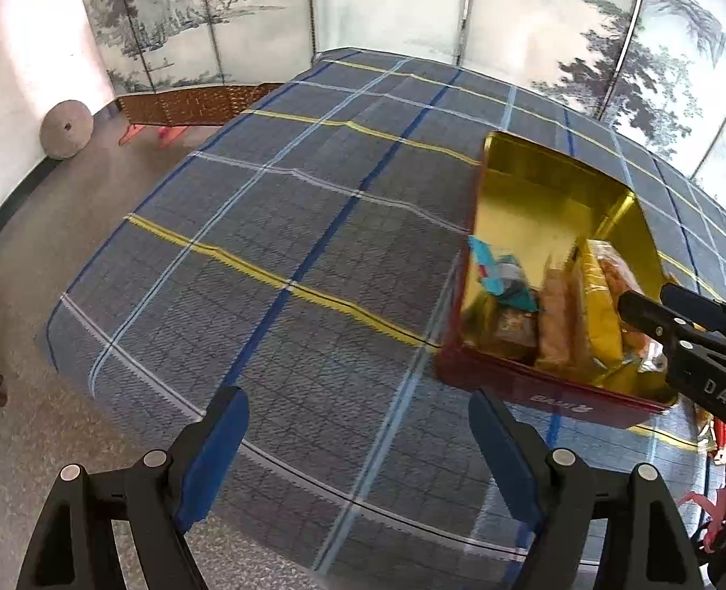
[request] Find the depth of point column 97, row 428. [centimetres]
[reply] about 70.1 cm
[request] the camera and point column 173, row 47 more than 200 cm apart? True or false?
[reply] false
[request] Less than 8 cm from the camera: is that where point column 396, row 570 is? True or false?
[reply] false
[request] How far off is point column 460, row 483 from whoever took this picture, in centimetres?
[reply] about 16.2 cm
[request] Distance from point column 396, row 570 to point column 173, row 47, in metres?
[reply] about 1.789 m
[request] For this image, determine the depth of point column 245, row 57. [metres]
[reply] about 1.020 m
